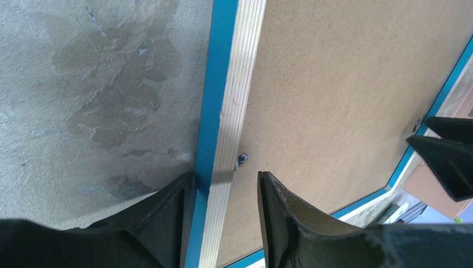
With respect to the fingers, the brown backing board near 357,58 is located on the right.
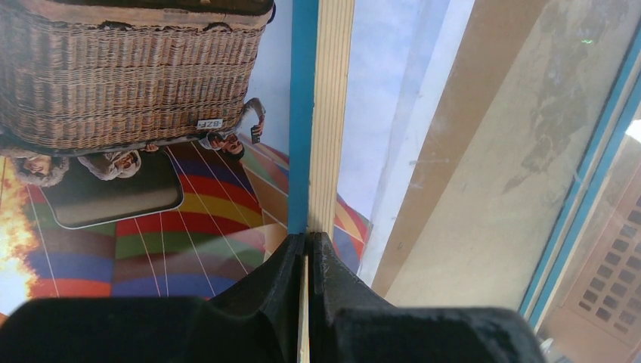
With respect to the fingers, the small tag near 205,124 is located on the left.
